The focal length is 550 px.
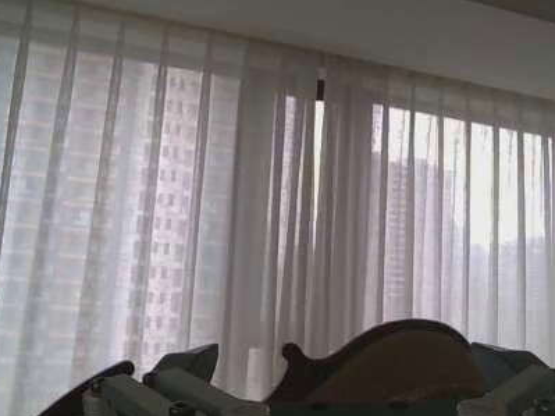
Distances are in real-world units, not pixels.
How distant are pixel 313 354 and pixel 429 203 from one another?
0.981 m

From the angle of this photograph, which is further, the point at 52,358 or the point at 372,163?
the point at 372,163

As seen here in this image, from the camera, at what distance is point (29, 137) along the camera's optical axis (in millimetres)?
2330

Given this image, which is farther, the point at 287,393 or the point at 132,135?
the point at 132,135

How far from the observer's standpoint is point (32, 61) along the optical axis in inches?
93.72

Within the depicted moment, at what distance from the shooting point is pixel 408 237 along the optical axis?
2741mm

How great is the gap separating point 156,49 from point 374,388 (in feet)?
5.663

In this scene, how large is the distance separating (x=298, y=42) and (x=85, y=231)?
1.237m

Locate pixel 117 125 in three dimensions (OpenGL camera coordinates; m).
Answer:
(-0.681, 0.351, -2.427)

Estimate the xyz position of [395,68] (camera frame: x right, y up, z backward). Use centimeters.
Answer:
(62.4, 73.0, -286.9)

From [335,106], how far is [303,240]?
0.697 metres

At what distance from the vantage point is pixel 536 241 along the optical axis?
115.49 inches

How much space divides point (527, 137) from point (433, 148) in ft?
2.068

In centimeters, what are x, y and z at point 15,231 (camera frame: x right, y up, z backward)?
(-103.7, -9.6, -226.0)

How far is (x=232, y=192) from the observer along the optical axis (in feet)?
8.271

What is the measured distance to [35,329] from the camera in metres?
2.223

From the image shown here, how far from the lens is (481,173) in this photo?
291.2 centimetres

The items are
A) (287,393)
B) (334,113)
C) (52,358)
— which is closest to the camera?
(287,393)

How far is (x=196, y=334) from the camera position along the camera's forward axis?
7.779ft

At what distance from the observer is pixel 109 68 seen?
245.6cm

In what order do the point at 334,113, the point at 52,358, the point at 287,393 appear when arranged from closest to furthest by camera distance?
the point at 287,393 → the point at 52,358 → the point at 334,113

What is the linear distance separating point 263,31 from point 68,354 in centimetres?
157.1

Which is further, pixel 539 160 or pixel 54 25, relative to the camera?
pixel 539 160
